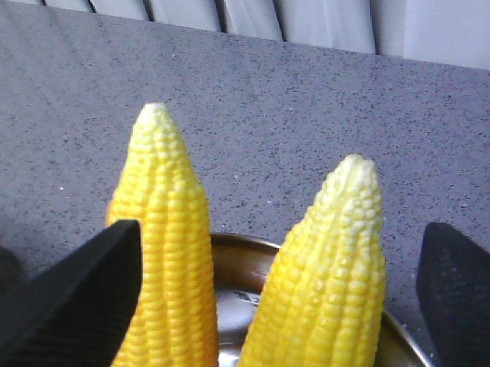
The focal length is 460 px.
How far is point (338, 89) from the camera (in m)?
0.50
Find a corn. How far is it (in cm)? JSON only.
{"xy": [314, 326], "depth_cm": 16.0}
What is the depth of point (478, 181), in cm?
38.7
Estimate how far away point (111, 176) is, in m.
0.48
